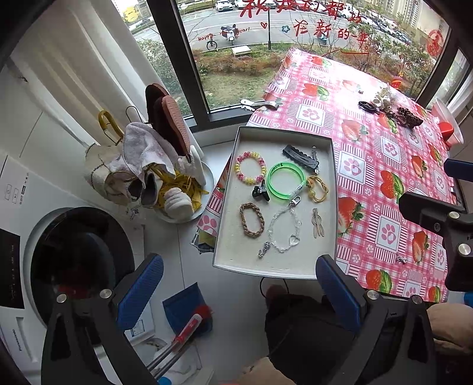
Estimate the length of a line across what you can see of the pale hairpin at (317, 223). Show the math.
Physical size ≈ 5.6 cm
Opposite edges: (315, 207), (319, 236)
Apparent size = √((319 − 315)² + (236 − 207)²) = 29 px
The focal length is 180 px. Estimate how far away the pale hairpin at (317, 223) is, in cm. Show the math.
Distance = focal length × physical size / apparent size = 180 × 5.6 / 29 = 34.8 cm
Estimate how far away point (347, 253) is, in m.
0.315
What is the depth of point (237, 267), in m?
0.324
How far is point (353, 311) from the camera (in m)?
0.060
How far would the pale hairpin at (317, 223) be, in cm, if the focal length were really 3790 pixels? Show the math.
Distance = focal length × physical size / apparent size = 3790 × 5.6 / 29 = 731.9 cm
